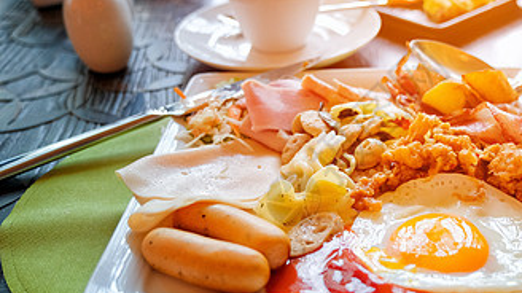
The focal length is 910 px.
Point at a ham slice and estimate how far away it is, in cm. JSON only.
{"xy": [199, 179], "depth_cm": 49.8}
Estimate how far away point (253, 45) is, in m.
0.656
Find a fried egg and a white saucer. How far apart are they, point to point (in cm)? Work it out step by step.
Fried egg: at (452, 239), depth ≈ 44.9 cm
White saucer: at (241, 54), depth ≈ 64.8 cm
Difference in the image plane ≈ 17.0 cm
Depth difference = 64.8 − 44.9 = 19.9 cm
Total distance = √(difference in the image plane² + depth difference²) = √(17.0² + 19.9²) = 26.2 cm
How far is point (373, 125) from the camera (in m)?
0.533
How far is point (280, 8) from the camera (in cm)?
62.6
